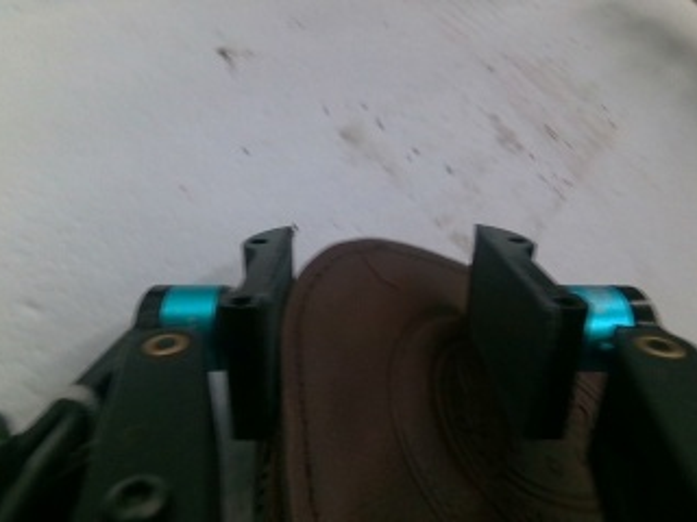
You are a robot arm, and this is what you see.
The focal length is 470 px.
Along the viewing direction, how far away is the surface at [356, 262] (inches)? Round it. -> 5 in.
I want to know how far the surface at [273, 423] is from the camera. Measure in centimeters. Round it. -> 9 cm.
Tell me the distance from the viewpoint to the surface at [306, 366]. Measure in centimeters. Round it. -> 9 cm.
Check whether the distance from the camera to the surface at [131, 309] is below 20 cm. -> Yes.
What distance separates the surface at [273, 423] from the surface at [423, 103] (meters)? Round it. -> 0.15 m.
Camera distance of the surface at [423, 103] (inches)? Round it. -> 8 in.
